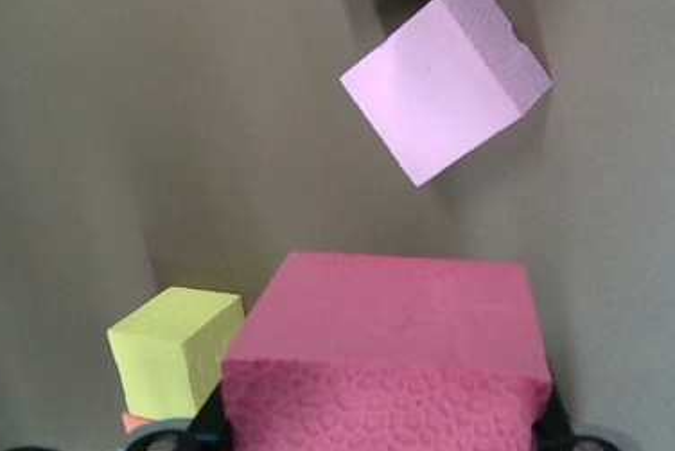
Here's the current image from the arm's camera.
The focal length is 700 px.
Q: With only rightward moves allowed in the camera's view, which of the yellow block seen at 169,345 or the pink block seen at 453,76 should be moved to close the gap between them? Answer in JSON.
A: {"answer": "the yellow block"}
Q: Claim one: the pink block seen at 453,76 sits left of the yellow block seen at 169,345. Claim two: the pink block seen at 453,76 sits right of the yellow block seen at 169,345. Which claim is true, the first claim or the second claim? Answer in JSON.
A: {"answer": "the second claim"}
Q: If the deep pink-red block seen at 388,380 were moved to exactly where the pink block seen at 453,76 is, would it look bigger in the photo? Answer in JSON.
A: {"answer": "no"}
Q: If a banner gradually covered the image from the bottom up, which of the pink block seen at 453,76 or the yellow block seen at 169,345 would be hidden first? Answer in JSON.
A: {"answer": "the yellow block"}
